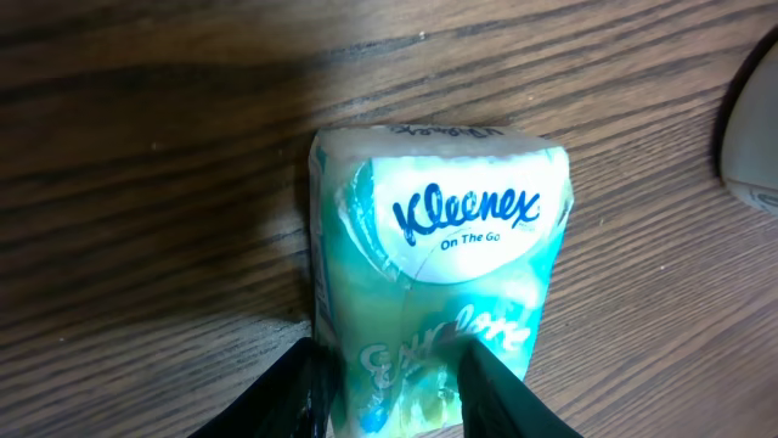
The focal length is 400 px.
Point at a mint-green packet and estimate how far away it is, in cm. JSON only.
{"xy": [441, 200], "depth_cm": 7.5}
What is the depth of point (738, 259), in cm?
16.5
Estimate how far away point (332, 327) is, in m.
0.09
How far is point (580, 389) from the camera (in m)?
0.17
